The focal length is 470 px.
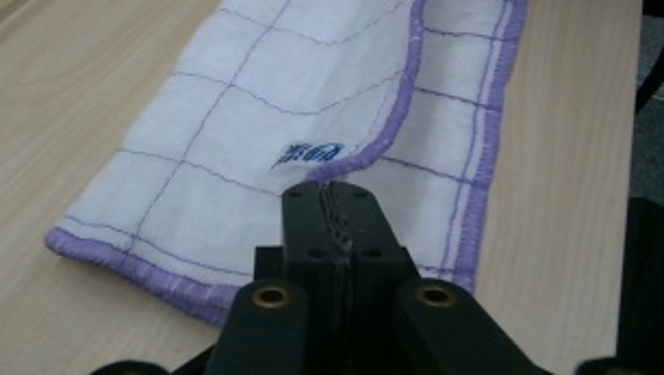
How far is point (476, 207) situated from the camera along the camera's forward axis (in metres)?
0.19

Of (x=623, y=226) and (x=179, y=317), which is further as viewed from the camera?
(x=623, y=226)

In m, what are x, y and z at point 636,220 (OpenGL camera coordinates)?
(0.188, -0.020, -0.311)

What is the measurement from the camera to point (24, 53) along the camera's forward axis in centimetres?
21.5

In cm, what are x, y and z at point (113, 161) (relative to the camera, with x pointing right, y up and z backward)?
(-8.9, 1.1, -18.5)

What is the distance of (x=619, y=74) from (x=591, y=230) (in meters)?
0.10

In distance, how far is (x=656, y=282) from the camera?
280 millimetres

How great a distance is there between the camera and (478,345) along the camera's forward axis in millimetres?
63

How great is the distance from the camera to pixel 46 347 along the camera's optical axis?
14.2 cm

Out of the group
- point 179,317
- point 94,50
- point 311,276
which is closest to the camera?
point 311,276

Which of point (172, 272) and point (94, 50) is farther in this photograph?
point (94, 50)

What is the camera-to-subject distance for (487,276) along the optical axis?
174 mm

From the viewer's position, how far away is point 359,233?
3.42 inches

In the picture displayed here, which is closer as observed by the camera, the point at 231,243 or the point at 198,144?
the point at 231,243

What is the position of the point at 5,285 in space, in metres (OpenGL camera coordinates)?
(-0.113, -0.034, -0.152)

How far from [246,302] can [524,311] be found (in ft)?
0.42

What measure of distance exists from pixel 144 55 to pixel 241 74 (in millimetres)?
51

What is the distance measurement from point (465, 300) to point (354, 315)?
1.8cm

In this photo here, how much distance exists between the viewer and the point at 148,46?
0.740 feet

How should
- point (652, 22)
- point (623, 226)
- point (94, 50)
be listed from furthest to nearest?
point (652, 22) > point (94, 50) > point (623, 226)

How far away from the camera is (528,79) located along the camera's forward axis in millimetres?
235

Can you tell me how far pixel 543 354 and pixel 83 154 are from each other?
186 millimetres

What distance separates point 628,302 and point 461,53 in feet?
0.54
